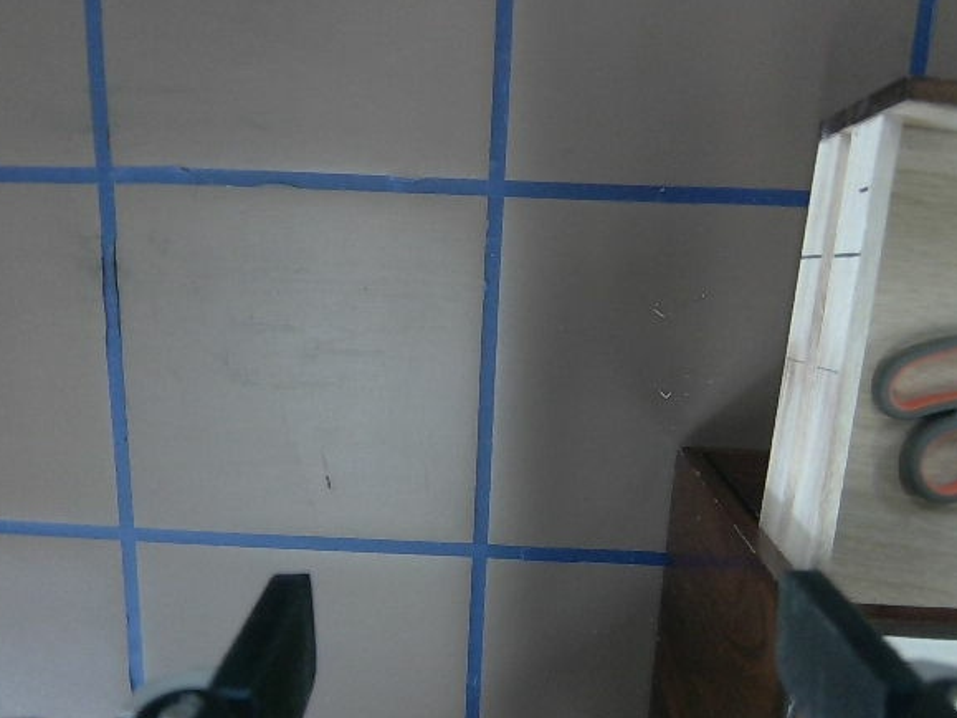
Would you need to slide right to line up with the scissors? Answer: Yes
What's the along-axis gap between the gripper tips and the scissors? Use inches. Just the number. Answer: 8
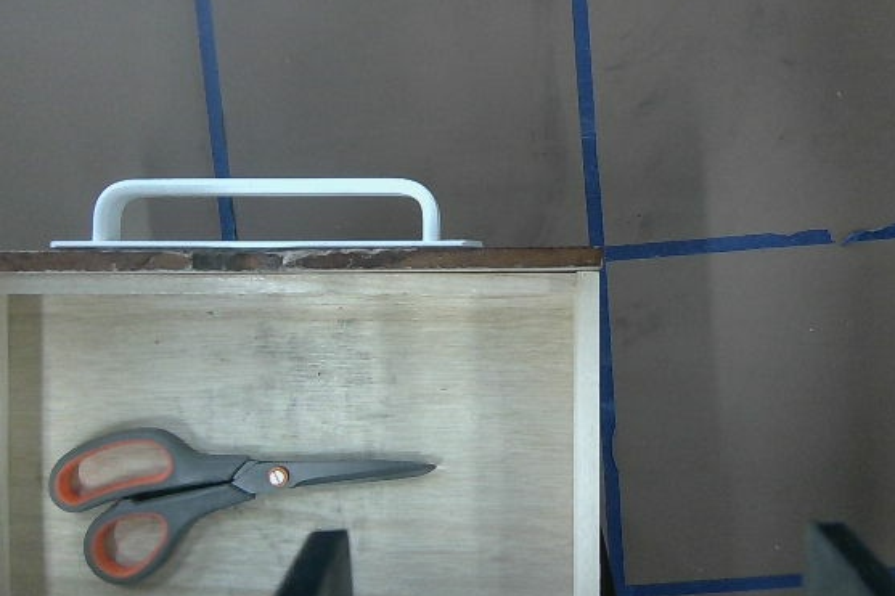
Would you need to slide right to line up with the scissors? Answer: No
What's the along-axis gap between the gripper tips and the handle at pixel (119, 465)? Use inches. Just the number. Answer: 9
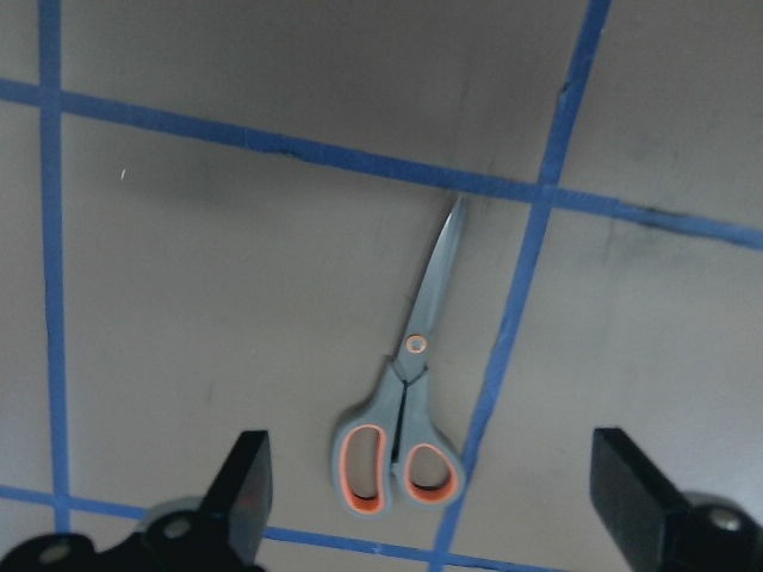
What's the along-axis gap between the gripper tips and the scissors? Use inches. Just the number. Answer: 6
